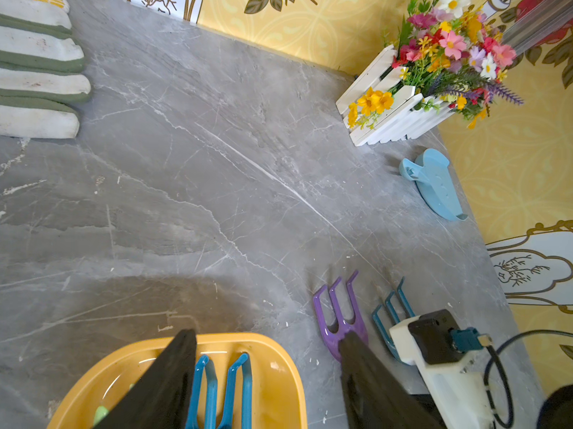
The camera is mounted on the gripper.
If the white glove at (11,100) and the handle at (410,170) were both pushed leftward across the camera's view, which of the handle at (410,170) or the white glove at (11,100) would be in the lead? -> the white glove
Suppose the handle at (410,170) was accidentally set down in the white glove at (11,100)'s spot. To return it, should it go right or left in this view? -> right
